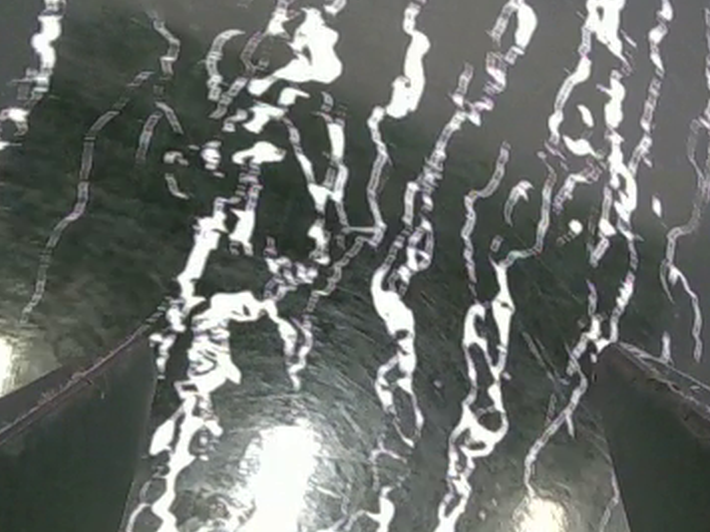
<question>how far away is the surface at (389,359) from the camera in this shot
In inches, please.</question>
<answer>Approximately 15.5in.</answer>
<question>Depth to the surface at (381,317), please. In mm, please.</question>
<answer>Approximately 396mm.</answer>
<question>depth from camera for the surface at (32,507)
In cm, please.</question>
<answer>Approximately 10.2cm.</answer>
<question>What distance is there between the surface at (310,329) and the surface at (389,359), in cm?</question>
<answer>Approximately 4.4cm.</answer>
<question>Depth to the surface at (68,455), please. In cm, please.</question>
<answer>Approximately 11.2cm.</answer>
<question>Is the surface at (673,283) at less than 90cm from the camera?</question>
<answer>Yes.</answer>
